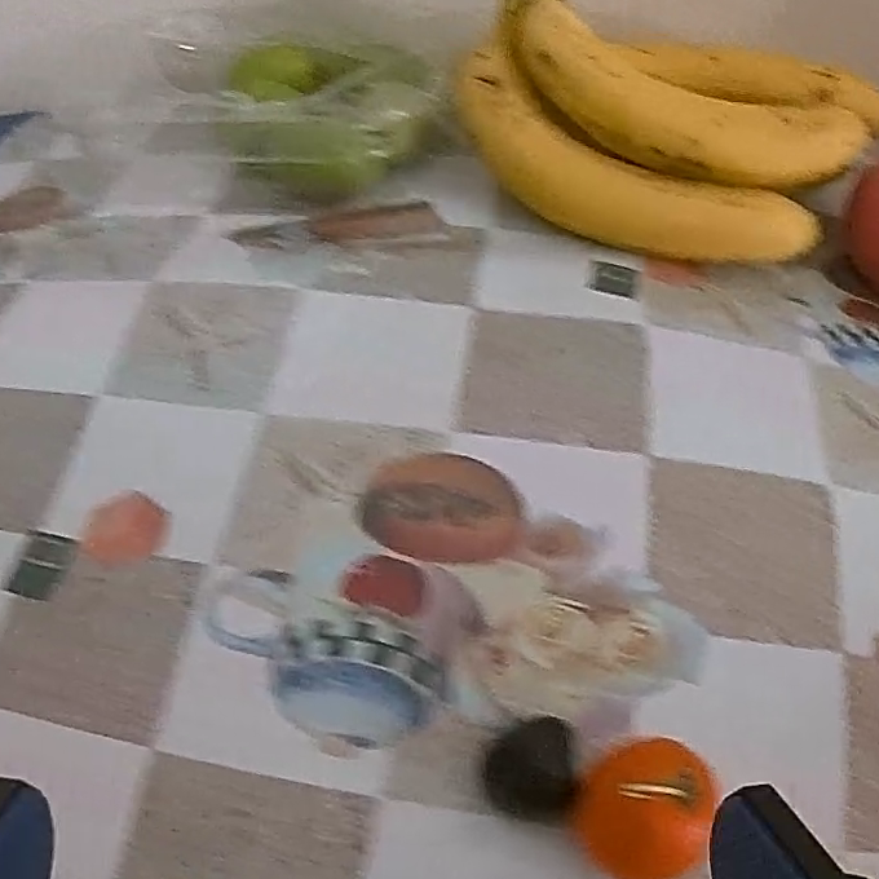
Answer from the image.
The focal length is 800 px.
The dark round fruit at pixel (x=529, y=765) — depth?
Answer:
approx. 18.8 cm
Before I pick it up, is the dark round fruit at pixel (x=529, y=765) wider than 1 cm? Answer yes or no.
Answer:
yes
